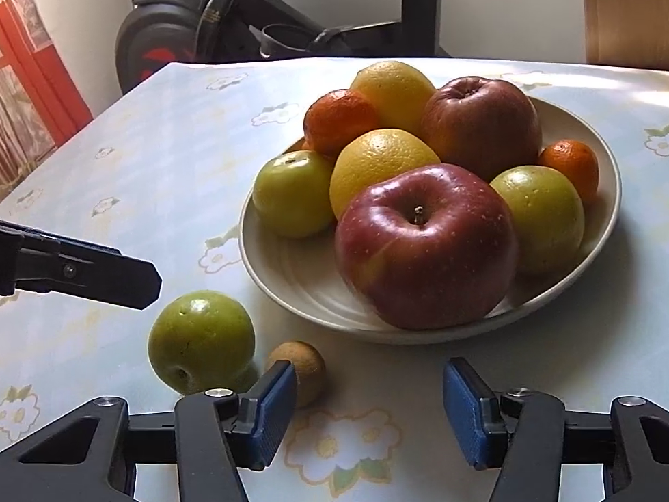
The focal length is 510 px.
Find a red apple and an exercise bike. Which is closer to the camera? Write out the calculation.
Red apple: at (426, 242), depth ≈ 16.6 cm
Exercise bike: at (197, 10), depth ≈ 89.3 cm
Comparison: 16.6 < 89.3
Closer: red apple
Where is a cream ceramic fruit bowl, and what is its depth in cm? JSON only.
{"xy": [296, 276], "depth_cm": 25.6}
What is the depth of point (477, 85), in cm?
24.9
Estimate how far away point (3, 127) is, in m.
0.69
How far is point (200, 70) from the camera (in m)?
0.58
